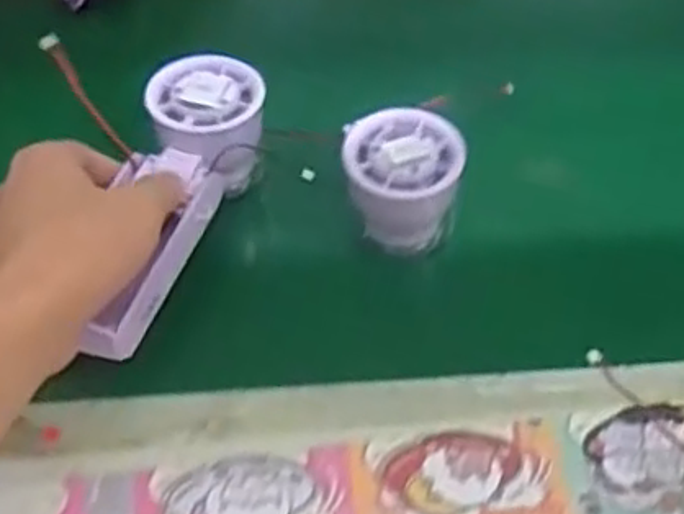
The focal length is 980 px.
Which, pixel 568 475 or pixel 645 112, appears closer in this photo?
pixel 568 475

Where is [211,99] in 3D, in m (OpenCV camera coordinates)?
(-0.065, -0.080, 0.502)

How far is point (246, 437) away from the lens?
0.436 m

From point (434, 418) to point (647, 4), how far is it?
1.063 ft

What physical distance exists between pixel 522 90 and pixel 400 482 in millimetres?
258

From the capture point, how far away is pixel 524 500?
0.415 metres

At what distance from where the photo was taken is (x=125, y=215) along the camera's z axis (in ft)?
1.342

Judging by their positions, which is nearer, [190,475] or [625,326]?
[190,475]

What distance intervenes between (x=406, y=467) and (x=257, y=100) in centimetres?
20.3

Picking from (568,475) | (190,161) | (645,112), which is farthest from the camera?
(645,112)

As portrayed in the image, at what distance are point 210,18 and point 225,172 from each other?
16.6cm

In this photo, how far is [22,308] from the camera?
1.175 feet

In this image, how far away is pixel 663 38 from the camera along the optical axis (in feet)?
1.939

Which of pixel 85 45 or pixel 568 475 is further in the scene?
pixel 85 45

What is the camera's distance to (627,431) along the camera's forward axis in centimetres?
42.9

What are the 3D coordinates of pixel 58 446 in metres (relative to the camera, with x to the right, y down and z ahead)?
(-0.124, 0.083, 0.443)

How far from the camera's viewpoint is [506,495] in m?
0.416

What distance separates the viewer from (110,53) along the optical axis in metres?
0.627

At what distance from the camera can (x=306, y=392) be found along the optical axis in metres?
0.461

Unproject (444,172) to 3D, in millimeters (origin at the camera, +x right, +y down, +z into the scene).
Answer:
(50, -41, 479)

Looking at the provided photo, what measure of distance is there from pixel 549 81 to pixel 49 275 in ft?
1.070

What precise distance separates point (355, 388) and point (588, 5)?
308mm

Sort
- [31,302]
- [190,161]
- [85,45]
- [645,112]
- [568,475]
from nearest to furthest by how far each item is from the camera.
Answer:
[31,302]
[568,475]
[190,161]
[645,112]
[85,45]
